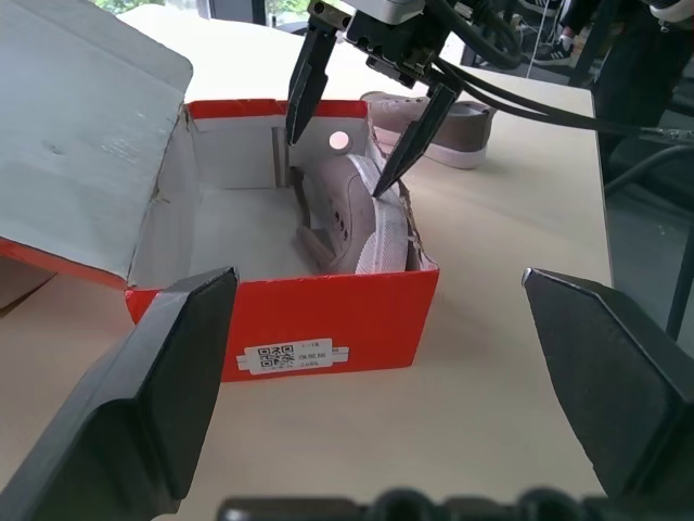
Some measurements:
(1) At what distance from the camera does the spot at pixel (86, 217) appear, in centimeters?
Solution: That's 19.1 centimeters.
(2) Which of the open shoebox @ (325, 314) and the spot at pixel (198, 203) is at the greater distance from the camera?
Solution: The spot at pixel (198, 203) lies farther out.
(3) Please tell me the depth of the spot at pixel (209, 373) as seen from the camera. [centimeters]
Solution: I'd say 8.4 centimeters.
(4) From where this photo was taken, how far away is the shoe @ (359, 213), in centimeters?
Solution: 27.3 centimeters from the camera.
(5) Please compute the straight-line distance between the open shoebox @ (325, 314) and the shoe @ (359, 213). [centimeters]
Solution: The distance is about 8.0 centimeters.
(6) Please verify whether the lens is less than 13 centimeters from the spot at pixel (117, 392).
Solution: Yes
